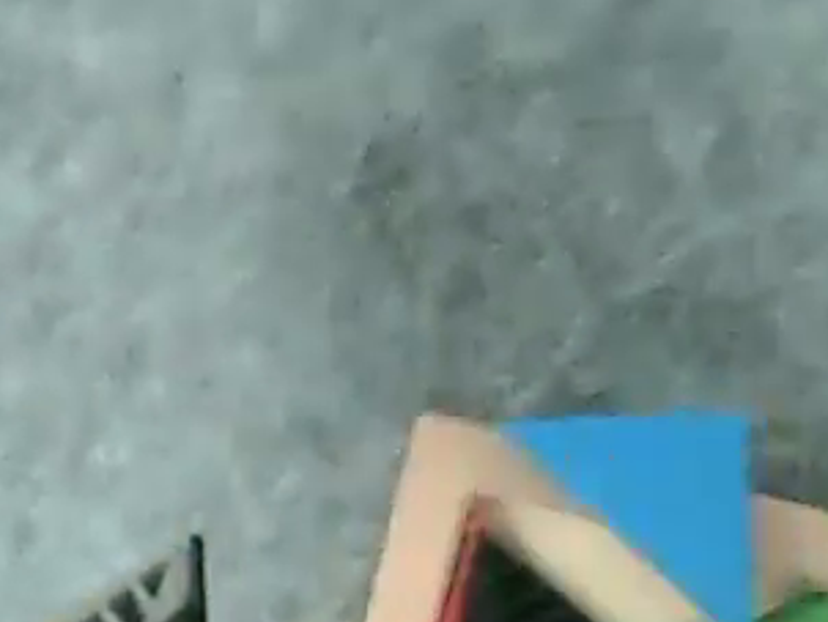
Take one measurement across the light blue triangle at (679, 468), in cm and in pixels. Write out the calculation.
Actual span ≈ 2.3 cm
Edge pixels: (623, 534), (729, 412)
Span in the image = √((729 − 623)² + (534 − 412)²) = 162 px
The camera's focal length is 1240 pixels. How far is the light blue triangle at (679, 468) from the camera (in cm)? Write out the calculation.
Distance = focal length × actual span ÷ span in the image = 1240 × 2.3 ÷ 162 = 17.6 cm
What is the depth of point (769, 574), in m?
0.189
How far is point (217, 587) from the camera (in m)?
0.199
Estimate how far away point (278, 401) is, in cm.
19.6
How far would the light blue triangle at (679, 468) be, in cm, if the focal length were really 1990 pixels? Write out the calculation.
Distance = focal length × actual span ÷ span in the image = 1990 × 2.3 ÷ 162 = 28.3 cm
